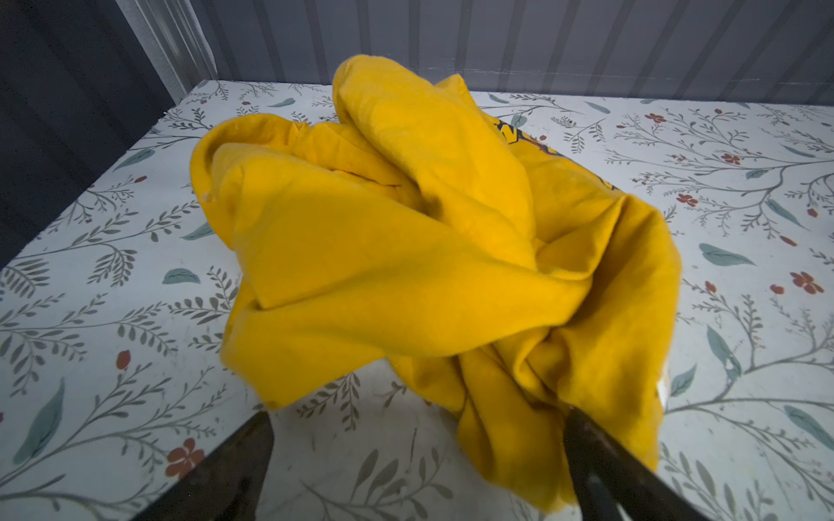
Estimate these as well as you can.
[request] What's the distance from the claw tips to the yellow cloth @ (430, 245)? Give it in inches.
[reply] About 2.2 inches.
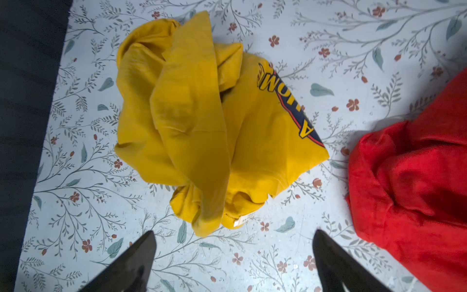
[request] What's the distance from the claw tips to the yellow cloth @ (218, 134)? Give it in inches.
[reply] About 3.0 inches.
